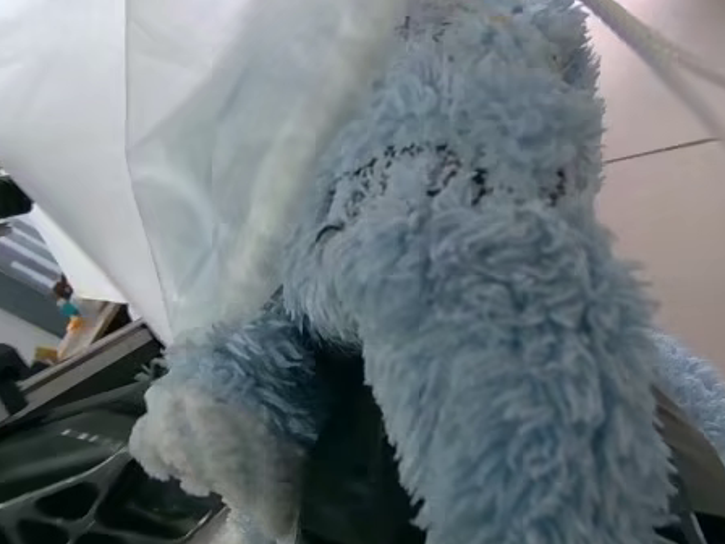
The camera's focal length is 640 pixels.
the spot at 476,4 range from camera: 2.8 in
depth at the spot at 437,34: 2.7 in
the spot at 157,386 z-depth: 3.2 in
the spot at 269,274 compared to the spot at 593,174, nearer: The spot at 593,174
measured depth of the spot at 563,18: 2.6 in
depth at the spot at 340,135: 2.8 in
